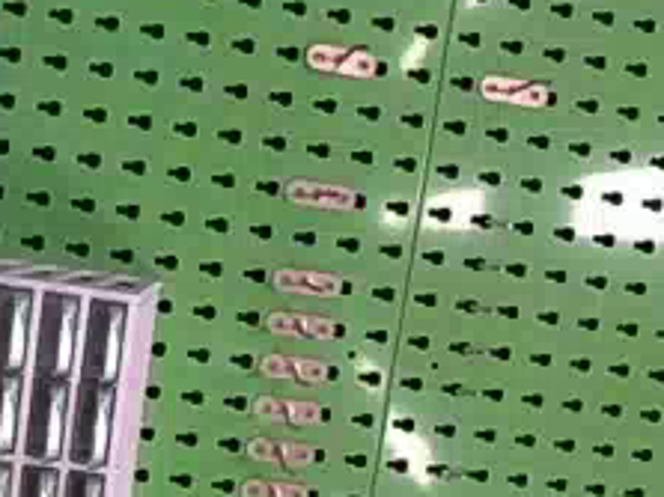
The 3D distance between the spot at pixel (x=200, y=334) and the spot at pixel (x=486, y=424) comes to 35 cm.
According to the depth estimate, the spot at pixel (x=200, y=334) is 72 cm from the camera.
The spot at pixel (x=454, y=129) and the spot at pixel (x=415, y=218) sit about 12 cm from each other.
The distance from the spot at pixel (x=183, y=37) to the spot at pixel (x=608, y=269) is 55 cm.
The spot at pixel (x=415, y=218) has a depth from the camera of 74 cm.
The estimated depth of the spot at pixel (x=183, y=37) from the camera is 70 cm.
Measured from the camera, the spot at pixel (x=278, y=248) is 72 cm away.
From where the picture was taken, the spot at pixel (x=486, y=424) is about 77 cm away.
